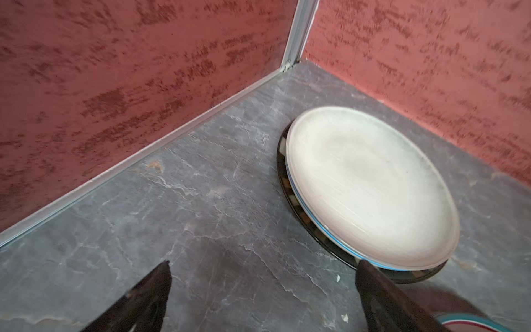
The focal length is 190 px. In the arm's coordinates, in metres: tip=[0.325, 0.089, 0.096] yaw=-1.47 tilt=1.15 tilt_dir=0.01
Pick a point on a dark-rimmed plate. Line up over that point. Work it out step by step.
Dark-rimmed plate: pixel (283, 170)
Where the gripper would land: (240, 294)
Offset right in the image ~ 0.036 m
Offset up in the image ~ 0.107 m
Image right, in the arm's axes = (cos(yaw), sin(yaw)) = (cos(-1.47), sin(-1.47)) = (0.101, -0.995)
Image up, in the arm's axes = (-sin(yaw), cos(yaw)) = (0.995, 0.101)
Move = offset right * image right + offset up * image up = 0.036 * (0.101, -0.995) + 0.107 * (0.995, 0.101) = (0.110, -0.025) m
Target = tip + move = (0.325, 0.089) + (0.110, -0.025) = (0.435, 0.064) m
Length of the move = sqrt(0.110**2 + (-0.025)**2) = 0.113 m
Lined up before moving (within 0.02 m)? 0.113 >= 0.02, so no
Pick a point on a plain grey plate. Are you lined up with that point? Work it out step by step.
Plain grey plate: pixel (371, 187)
Where the gripper would land: (240, 294)
Offset right in the image ~ 0.146 m
Offset up in the image ~ 0.101 m
Image right, in the arm's axes = (cos(yaw), sin(yaw)) = (cos(-1.47), sin(-1.47)) = (0.101, -0.995)
Image up, in the arm's axes = (-sin(yaw), cos(yaw)) = (0.995, 0.101)
Move = offset right * image right + offset up * image up = 0.146 * (0.101, -0.995) + 0.101 * (0.995, 0.101) = (0.115, -0.135) m
Target = tip + move = (0.325, 0.089) + (0.115, -0.135) = (0.440, -0.046) m
Length of the move = sqrt(0.115**2 + (-0.135)**2) = 0.177 m
Lined up (within 0.02 m)? 0.177 >= 0.02, so no
